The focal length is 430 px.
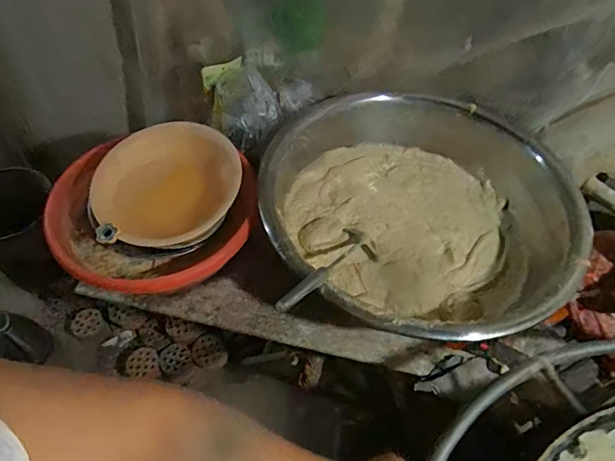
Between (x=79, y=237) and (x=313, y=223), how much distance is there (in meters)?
0.456

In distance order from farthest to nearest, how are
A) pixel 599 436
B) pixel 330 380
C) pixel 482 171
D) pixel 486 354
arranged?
pixel 330 380 → pixel 482 171 → pixel 486 354 → pixel 599 436

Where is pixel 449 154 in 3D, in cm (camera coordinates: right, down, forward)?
(33.7, -18.1, 103.0)

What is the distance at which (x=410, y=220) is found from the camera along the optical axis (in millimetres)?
914

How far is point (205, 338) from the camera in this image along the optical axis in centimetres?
136.9

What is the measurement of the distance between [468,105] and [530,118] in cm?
13.1

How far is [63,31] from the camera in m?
1.049

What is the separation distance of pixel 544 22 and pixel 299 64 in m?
0.517

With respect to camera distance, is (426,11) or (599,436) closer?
(599,436)

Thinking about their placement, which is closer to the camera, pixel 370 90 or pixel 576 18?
pixel 576 18

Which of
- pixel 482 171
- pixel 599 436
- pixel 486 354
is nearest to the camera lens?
pixel 599 436

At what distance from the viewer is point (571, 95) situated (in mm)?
869

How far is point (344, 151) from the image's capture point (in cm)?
102.5

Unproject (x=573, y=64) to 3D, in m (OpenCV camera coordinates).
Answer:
(0.518, -0.324, 0.847)

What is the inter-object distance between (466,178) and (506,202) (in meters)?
0.107

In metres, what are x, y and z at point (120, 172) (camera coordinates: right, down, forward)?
(-0.378, -0.117, 0.869)

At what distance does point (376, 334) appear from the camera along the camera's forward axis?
2.691ft

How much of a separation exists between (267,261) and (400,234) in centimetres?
27.6

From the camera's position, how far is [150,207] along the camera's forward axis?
91.7 cm

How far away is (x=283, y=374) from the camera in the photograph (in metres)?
1.374

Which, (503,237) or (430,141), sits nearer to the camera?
(503,237)

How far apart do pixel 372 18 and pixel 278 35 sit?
221 millimetres

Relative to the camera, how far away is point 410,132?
1042 mm
